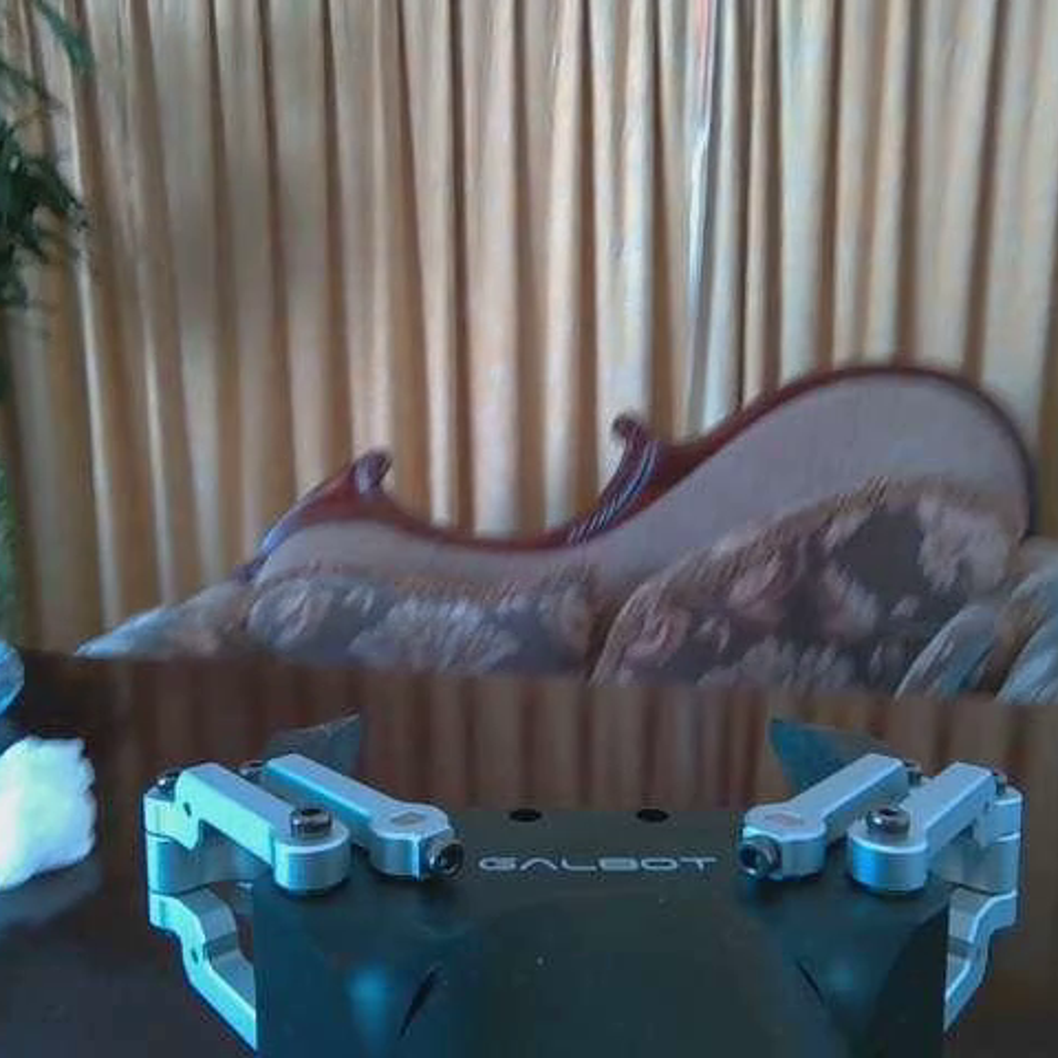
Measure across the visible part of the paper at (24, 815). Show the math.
Real span ≈ 7.1 cm
Edge pixels: (19, 742), (30, 878)
Span in the image = √((30 − 19)² + (878 − 742)²) = 136 px
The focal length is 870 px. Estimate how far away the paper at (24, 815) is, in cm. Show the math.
Depth = focal length × real span ÷ span in the image = 870 × 7.1 ÷ 136 = 45.4 cm
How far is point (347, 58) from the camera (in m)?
2.314
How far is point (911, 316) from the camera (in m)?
2.225
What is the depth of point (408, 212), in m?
2.358
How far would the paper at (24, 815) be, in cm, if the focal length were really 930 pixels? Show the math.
Depth = focal length × real span ÷ span in the image = 930 × 7.1 ÷ 136 = 48.6 cm
